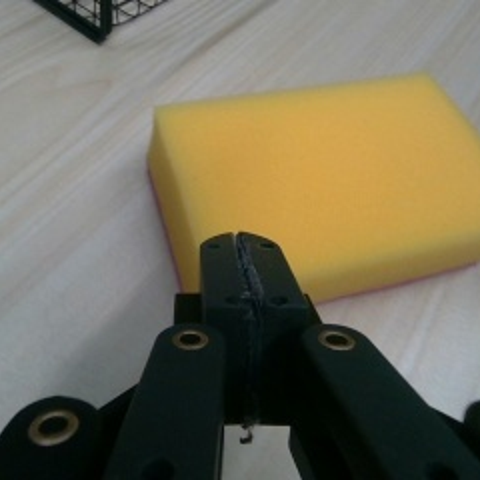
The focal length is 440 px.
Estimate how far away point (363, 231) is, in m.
0.128
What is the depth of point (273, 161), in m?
0.137
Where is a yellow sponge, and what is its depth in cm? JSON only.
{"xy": [353, 171], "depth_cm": 13.9}
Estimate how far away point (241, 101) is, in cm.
14.8
